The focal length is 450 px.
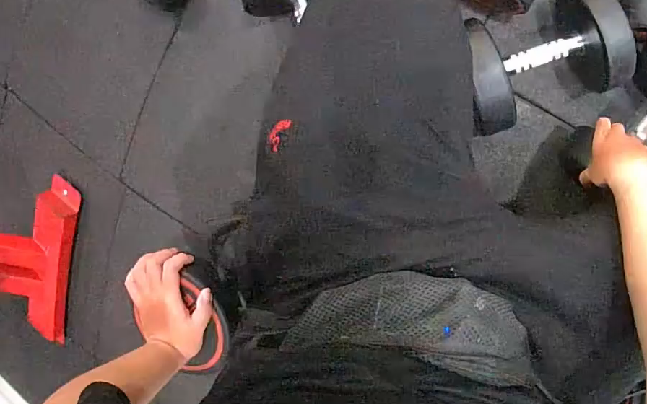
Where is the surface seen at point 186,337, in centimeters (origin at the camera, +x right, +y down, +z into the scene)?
(-19.4, 18.0, 56.2)

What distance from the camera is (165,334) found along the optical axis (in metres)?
0.567

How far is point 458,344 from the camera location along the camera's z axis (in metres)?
0.323

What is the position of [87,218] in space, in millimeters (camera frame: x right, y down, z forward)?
(-558, 49, 929)

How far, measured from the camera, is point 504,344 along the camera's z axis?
33.3 centimetres

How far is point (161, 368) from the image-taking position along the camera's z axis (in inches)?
20.25

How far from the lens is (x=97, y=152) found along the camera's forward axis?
88.9 cm

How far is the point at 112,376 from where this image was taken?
0.441 meters

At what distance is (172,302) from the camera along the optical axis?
561 mm

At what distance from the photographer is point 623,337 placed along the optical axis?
1.279 ft

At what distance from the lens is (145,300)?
1.871ft
